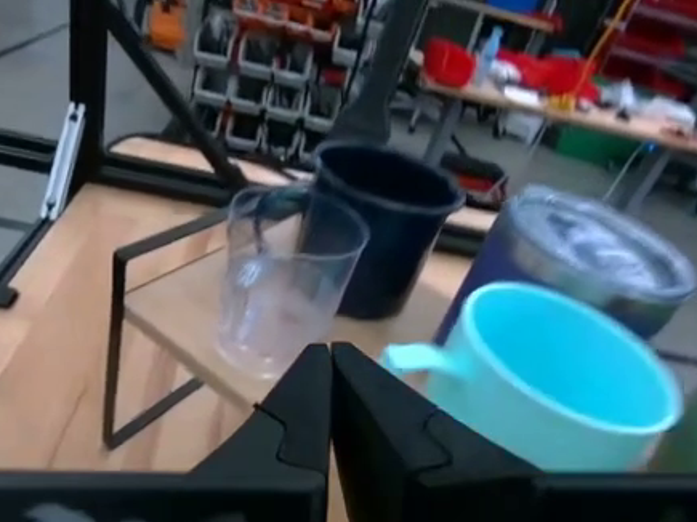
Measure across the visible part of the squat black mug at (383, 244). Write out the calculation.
Actual size ≈ 11.2 cm
Opposite edges: (376, 317), (392, 151)
Apparent size = √((392 - 376)² + (317 - 151)²) = 167 px
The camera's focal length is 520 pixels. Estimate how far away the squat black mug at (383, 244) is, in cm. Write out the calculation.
Distance from the camera = focal length × actual size / apparent size = 520 × 11.2 / 167 = 34.9 cm
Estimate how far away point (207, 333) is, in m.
0.31
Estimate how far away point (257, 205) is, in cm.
28.0
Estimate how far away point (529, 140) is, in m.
4.55
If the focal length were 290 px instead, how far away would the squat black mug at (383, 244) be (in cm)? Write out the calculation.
Distance from the camera = focal length × actual size / apparent size = 290 × 11.2 / 167 = 19.4 cm
